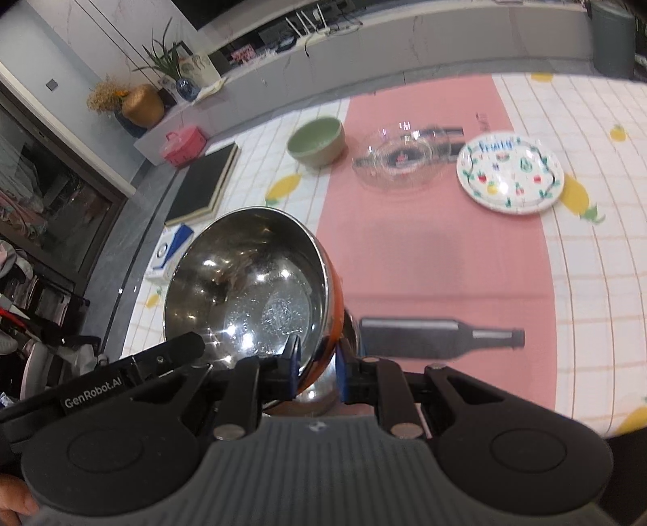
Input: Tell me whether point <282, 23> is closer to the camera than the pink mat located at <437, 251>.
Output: No.
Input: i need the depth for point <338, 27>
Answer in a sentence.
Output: It's 1.17 meters away.
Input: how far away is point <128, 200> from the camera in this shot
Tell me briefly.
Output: 2.14 meters or so.
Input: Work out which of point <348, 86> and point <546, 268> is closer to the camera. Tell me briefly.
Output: Looks like point <546, 268>.
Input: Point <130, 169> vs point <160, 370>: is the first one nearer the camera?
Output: No.
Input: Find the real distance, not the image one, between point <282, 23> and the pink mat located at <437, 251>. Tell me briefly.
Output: Best guess: 1.70 meters.
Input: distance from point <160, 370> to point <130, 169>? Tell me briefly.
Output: About 2.65 meters, straight-line.
